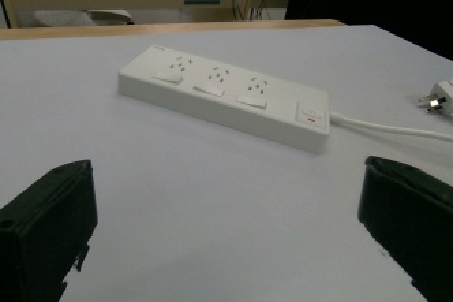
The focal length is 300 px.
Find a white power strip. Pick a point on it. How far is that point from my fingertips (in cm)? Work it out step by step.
Where the fingertips would meet: at (221, 172), depth ≈ 11.4 cm
White power strip: at (276, 108), depth ≈ 28.5 cm
Ahead = object depth - fingertip depth = 28.5 - 11.4 = 17.1 cm
Right of the fingertips ≈ 6.7 cm
Down from the fingertips ≈ -5.0 cm
Total distance = √(ahead² + right² + down²) = √(17.1² + 6.7² + (-5.0)²) = 19.0 cm
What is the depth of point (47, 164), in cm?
22.9
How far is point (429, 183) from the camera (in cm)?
7.2
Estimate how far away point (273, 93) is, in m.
0.308
